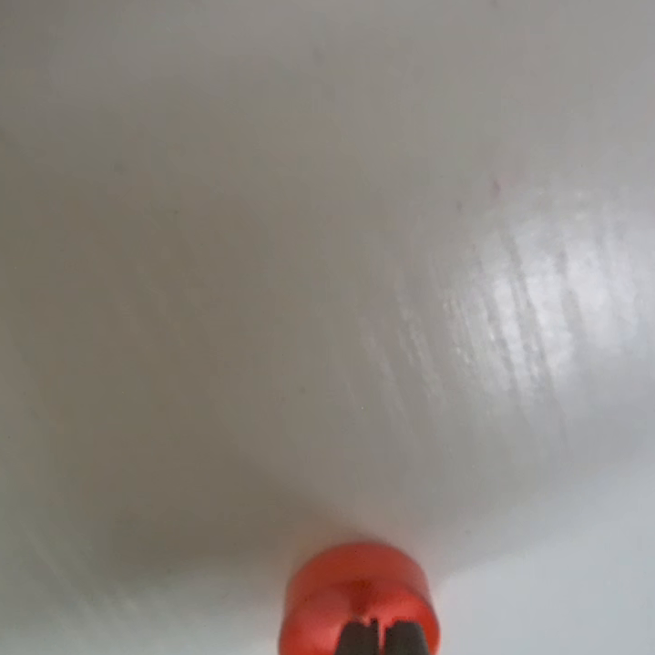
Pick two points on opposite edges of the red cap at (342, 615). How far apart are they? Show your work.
Real size ~ 2.5 cm
Edge pixels: (279, 638), (427, 585)
Apparent size = sqrt((427 - 279)**2 + (638 - 585)**2) = 157 px
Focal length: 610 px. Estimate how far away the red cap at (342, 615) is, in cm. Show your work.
Depth = focal length * real size / apparent size = 610 * 2.5 / 157 = 9.7 cm
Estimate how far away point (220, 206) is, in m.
0.079
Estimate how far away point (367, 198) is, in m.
0.080
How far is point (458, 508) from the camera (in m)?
0.101
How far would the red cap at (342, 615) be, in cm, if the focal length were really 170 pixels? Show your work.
Depth = focal length * real size / apparent size = 170 * 2.5 / 157 = 2.7 cm
